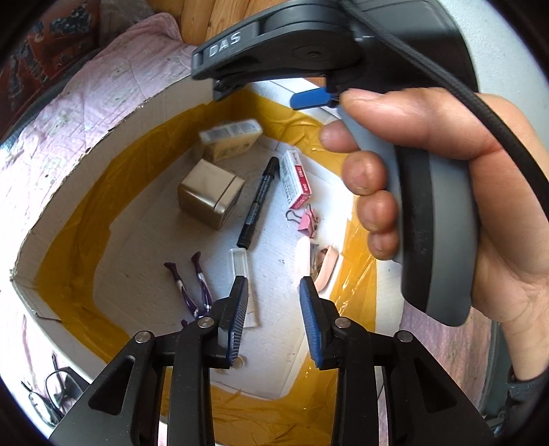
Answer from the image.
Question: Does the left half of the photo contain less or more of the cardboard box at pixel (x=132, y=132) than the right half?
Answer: more

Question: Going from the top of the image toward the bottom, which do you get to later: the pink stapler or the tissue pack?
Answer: the pink stapler

